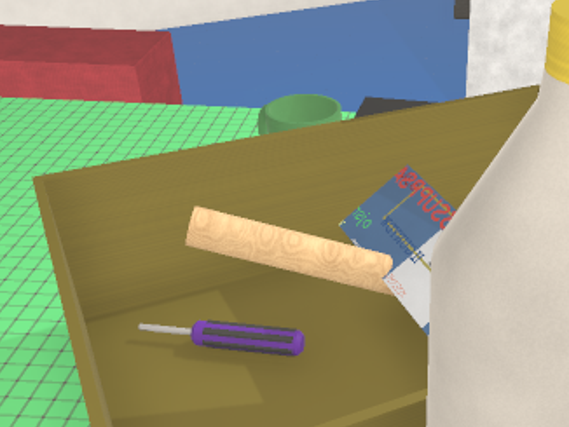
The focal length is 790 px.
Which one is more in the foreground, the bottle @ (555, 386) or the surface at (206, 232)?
the bottle @ (555, 386)
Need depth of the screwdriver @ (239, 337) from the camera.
22.0 inches
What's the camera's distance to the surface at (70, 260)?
23.4 inches
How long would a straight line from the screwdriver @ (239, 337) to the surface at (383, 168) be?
7.2 inches
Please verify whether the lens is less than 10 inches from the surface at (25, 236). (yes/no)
no
